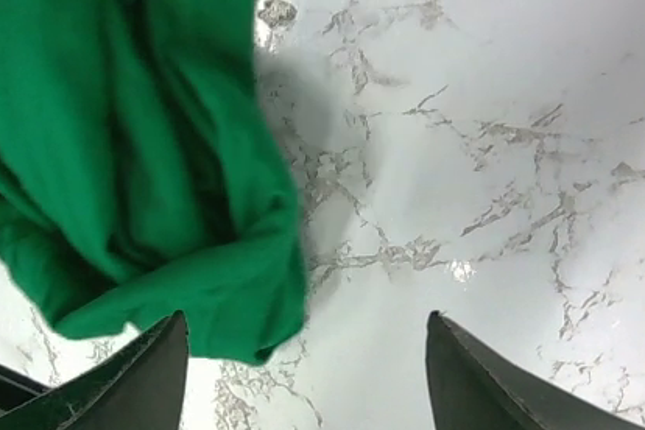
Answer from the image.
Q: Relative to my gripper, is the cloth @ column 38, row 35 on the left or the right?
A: left
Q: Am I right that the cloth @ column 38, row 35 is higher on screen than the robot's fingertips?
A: yes
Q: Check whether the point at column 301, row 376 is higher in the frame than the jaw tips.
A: no
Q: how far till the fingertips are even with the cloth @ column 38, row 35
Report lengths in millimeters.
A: approximately 97 millimeters
